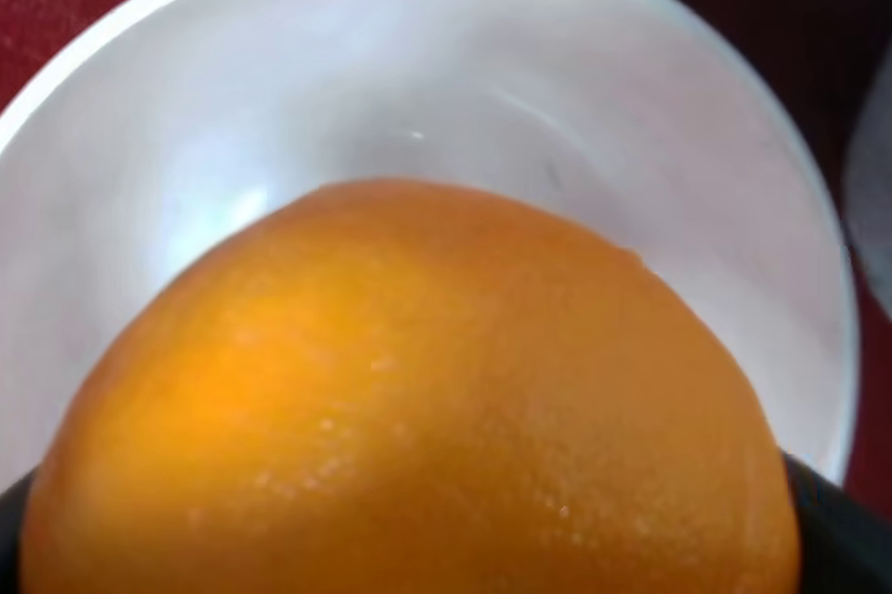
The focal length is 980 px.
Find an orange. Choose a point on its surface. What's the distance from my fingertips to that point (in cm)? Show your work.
Where the fingertips would meet: pixel (407, 518), depth ~ 12.4 cm
Orange: pixel (420, 425), depth ~ 7.6 cm
Ahead = object depth - fingertip depth = 7.6 - 12.4 = -4.8 cm
Right of the fingertips ~ 0.0 cm
Down from the fingertips ~ -1.9 cm
Total distance = sqrt(ahead**2 + right**2 + down**2) = sqrt((-4.8)**2 + 0.0**2 + (-1.9)**2) = 5.2 cm
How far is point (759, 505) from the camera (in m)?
0.086
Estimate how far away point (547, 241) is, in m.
0.088
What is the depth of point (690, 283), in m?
0.195
